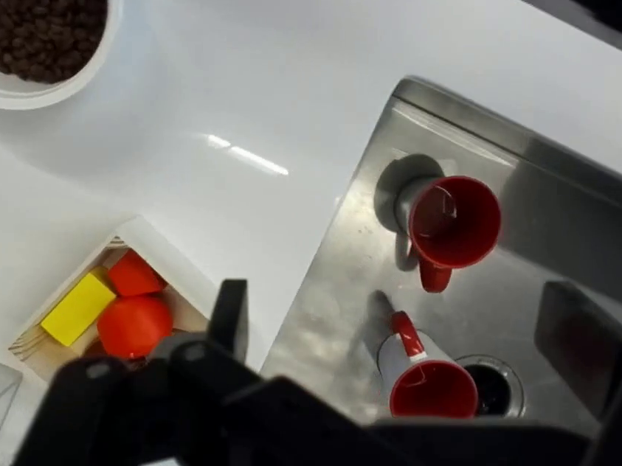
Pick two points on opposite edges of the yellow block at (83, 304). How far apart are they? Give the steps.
Real span ≈ 6.2 cm
Edges: (53, 336), (105, 281)
Apparent span = √((105 - 53)² + (336 - 281)²) = 76 px
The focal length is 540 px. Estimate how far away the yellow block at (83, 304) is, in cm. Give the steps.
Depth = focal length × real span / apparent span = 540 × 6.2 / 76 = 44.1 cm
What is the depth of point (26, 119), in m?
0.433
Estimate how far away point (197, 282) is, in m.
0.429
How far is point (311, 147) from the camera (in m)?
0.436
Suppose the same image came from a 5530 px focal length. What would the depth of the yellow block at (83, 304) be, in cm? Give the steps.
Depth = focal length × real span / apparent span = 5530 × 6.2 / 76 = 451.1 cm
